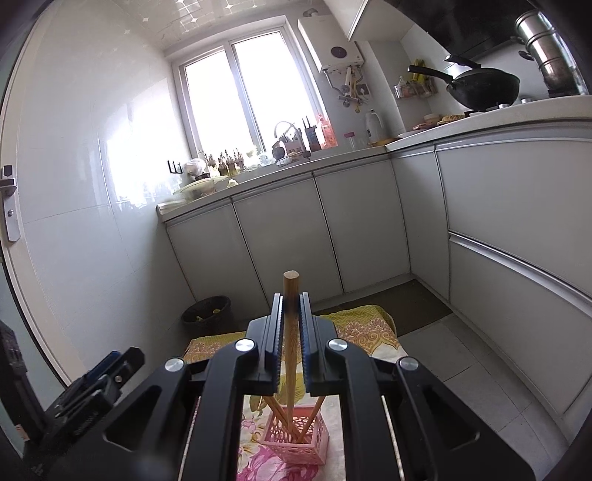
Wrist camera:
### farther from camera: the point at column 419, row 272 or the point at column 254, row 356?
the point at column 419, row 272

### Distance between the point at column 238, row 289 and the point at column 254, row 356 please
about 113.2 centimeters

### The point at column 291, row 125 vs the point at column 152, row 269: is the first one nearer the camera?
no

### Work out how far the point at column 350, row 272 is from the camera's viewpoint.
about 114.8 centimeters

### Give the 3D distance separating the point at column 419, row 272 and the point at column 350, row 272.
about 37.1 centimeters

